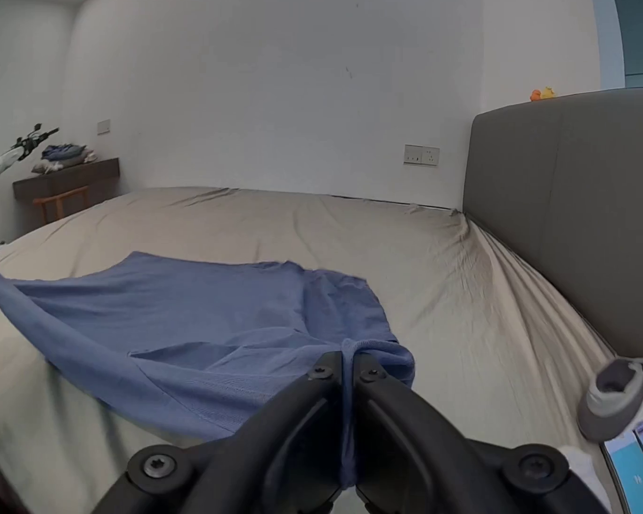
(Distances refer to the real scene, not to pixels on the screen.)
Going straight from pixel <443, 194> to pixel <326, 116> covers 2.4ft.
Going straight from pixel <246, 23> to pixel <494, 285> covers 5.5ft.
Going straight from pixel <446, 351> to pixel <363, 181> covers 3.7ft.
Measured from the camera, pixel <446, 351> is 1.2ft away.
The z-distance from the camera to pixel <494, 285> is 1.7ft.
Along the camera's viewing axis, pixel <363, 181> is 4.4ft out.
